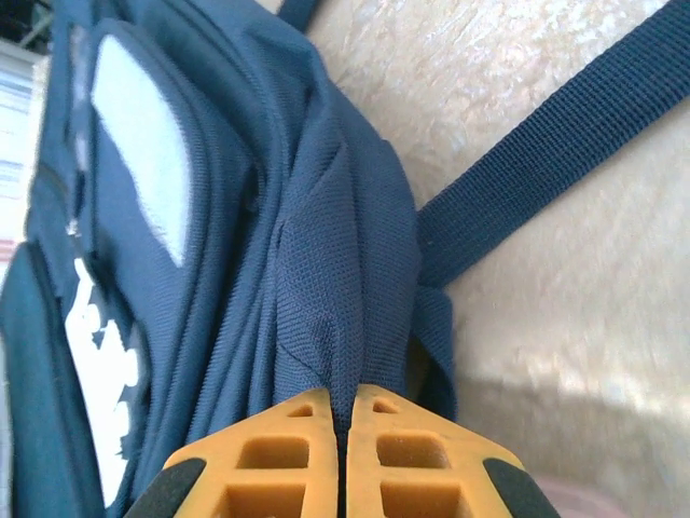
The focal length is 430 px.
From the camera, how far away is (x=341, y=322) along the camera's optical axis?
90 mm

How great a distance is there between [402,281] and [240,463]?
6.2 centimetres

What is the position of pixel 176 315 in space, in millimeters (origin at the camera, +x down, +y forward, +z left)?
(18, 130, 51)

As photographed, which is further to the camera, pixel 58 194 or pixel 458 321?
pixel 58 194

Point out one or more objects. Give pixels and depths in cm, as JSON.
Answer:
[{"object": "dark strap", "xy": [561, 162], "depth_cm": 11.7}]

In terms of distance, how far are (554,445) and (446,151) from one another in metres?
0.094

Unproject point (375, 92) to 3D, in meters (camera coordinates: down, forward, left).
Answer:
(-0.064, 0.166, -0.013)

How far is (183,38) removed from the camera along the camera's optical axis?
15.4 cm

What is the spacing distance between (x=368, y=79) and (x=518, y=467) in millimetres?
148

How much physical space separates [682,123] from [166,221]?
0.478 ft

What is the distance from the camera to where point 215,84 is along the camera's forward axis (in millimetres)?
144

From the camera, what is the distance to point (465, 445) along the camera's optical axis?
6.8cm

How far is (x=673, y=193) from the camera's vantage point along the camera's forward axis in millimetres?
103

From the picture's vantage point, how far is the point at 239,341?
0.395 ft

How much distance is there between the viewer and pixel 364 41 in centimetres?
17.1

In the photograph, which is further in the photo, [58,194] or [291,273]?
[58,194]

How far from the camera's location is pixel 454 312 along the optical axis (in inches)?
5.42

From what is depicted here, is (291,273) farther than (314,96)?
No
